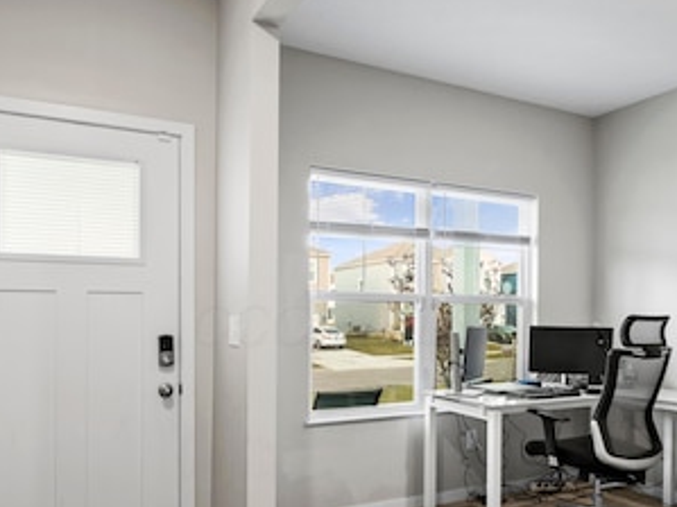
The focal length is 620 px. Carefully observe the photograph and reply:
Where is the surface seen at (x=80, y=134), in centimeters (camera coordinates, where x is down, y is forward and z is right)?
(-50, 277, -113)

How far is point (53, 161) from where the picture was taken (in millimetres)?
2715

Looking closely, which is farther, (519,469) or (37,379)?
(519,469)

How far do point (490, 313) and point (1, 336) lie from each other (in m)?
3.10

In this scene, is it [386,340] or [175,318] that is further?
[386,340]

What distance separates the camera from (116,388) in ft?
8.88

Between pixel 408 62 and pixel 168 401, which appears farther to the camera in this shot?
pixel 408 62

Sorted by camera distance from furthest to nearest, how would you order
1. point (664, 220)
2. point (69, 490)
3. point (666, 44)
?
point (664, 220)
point (666, 44)
point (69, 490)

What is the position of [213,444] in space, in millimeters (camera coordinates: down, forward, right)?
(915, 2829, -590)

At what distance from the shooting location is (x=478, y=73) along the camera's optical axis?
162 inches

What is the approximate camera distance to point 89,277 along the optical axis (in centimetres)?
271

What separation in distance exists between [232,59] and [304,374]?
174 cm

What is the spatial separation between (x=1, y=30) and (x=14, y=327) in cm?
123

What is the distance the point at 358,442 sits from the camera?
370cm

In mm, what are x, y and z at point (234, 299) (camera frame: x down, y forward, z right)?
(213, 2647, -449)

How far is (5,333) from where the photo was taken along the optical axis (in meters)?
2.55

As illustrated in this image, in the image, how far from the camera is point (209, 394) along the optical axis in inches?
112

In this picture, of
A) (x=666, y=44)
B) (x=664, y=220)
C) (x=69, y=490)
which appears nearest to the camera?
(x=69, y=490)

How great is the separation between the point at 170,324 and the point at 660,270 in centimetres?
337

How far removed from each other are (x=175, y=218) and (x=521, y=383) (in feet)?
8.15

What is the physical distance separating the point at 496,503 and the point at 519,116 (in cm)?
275

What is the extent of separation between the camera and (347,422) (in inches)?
145

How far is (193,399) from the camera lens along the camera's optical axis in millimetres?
2828
